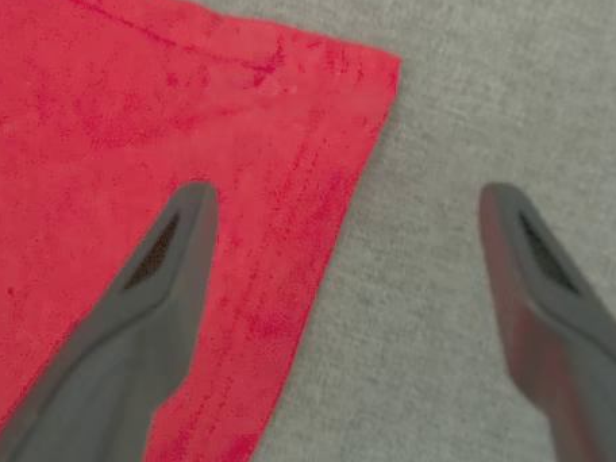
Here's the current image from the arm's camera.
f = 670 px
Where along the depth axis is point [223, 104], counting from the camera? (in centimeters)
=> 18.1
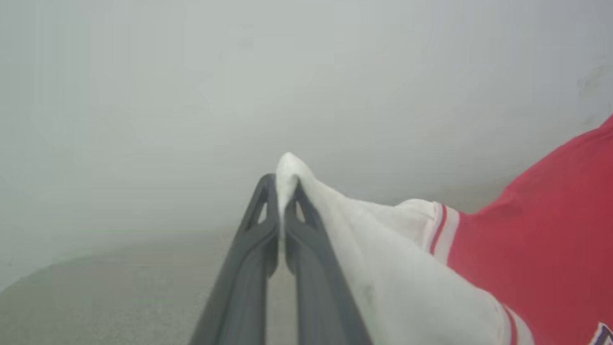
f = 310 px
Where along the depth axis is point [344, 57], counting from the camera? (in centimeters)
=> 53.3
